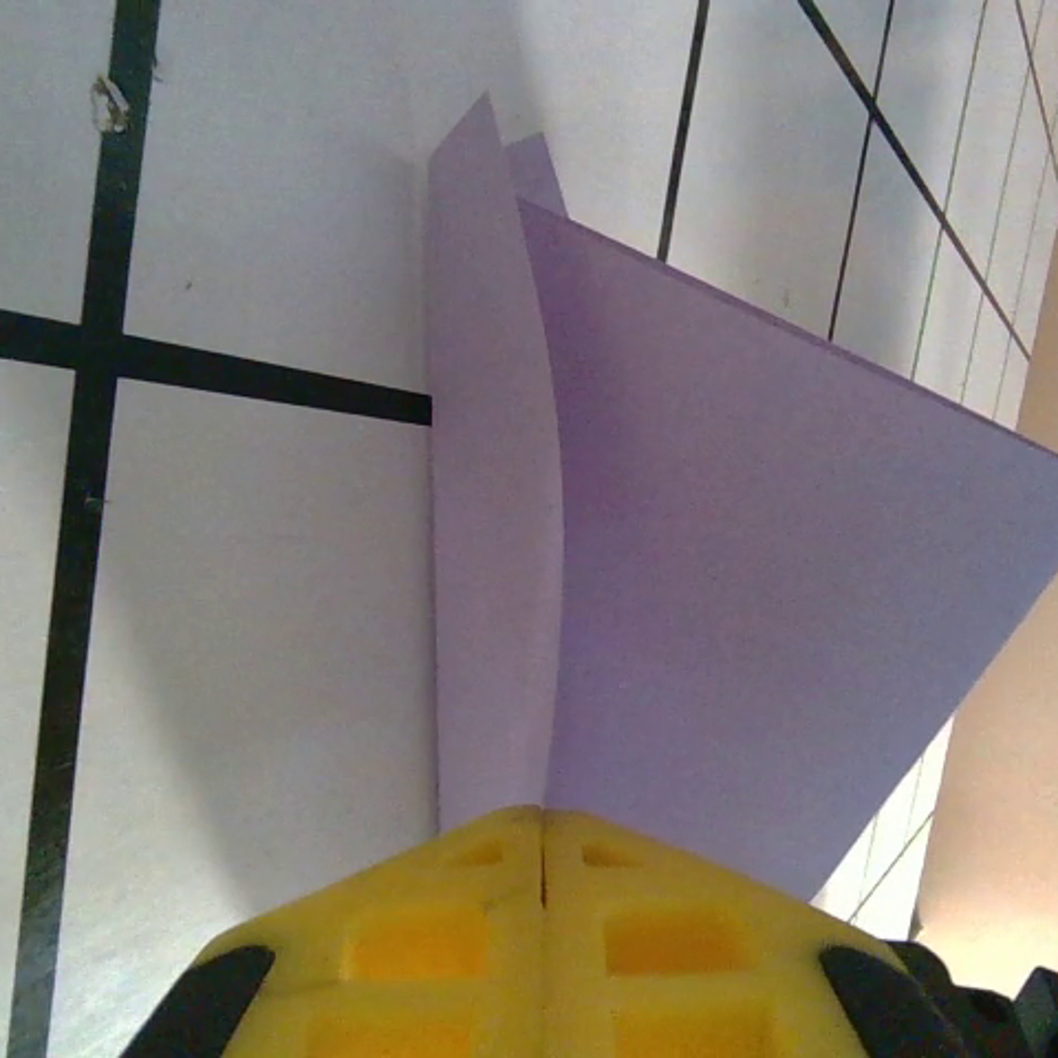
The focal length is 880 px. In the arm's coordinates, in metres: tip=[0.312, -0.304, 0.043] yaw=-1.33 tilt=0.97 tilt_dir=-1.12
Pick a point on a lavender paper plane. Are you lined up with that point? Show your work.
Lavender paper plane: pixel (633, 516)
Where the gripper would land if lowered straight down: (324, 760)
Error right in the image ≈ 0.038 m
Error up in the image ≈ 0.027 m
Image right, in the arm's axes = (cos(yaw), sin(yaw)) = (cos(-1.33), sin(-1.33)) = (0.238, -0.971)
Image up, in the arm's axes = (-sin(yaw), cos(yaw)) = (0.971, 0.238)
Move = error right * image right + error up * image up = 0.038 * (0.238, -0.971) + 0.027 * (0.971, 0.238) = (0.035, -0.030) m
Target = tip + move = (0.312, -0.304) + (0.035, -0.030) = (0.347, -0.334) m
Distance to move = sqrt(0.035^2 + (-0.030)^2) = 0.046 m
Lined up (within 0.02 m)? 0.046 >= 0.02, so no
